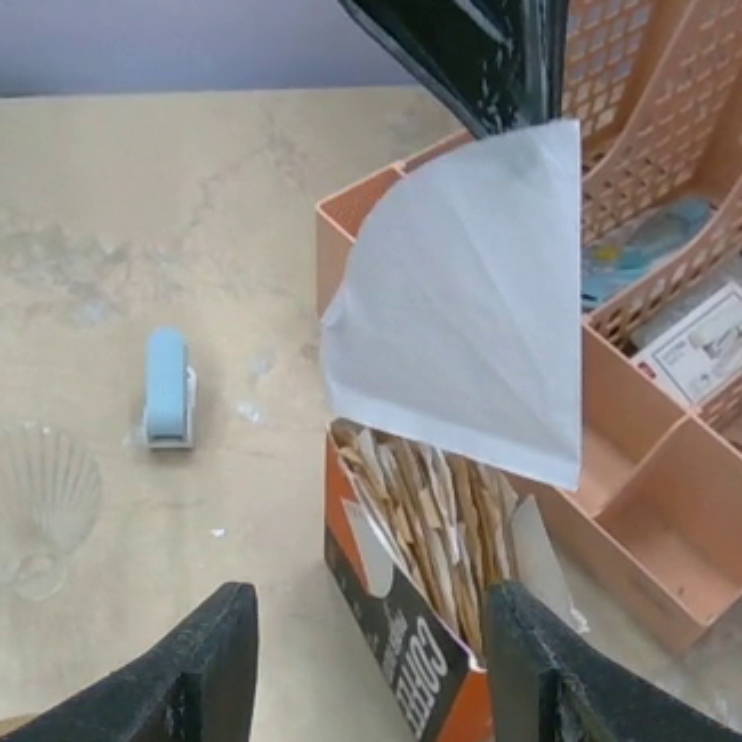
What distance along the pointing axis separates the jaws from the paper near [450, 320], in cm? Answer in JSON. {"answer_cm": 14.7}
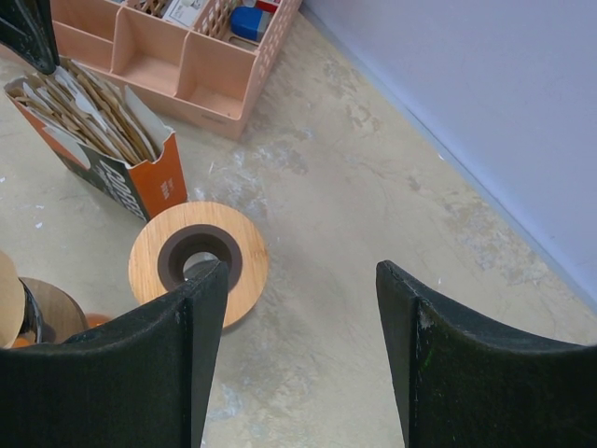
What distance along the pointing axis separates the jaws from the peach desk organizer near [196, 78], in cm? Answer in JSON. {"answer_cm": 37.1}
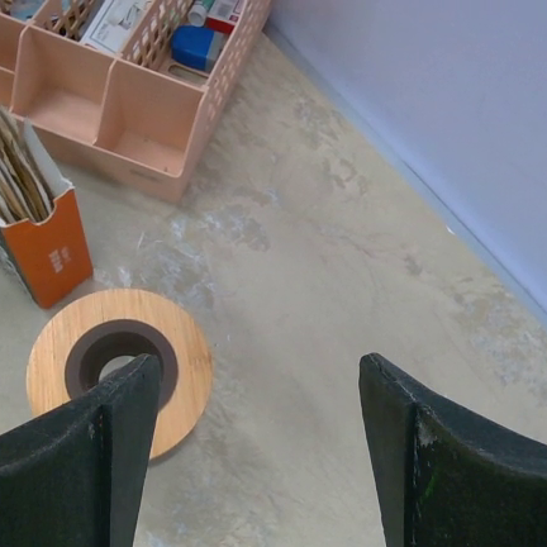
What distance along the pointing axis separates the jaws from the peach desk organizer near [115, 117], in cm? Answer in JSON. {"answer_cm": 35.4}
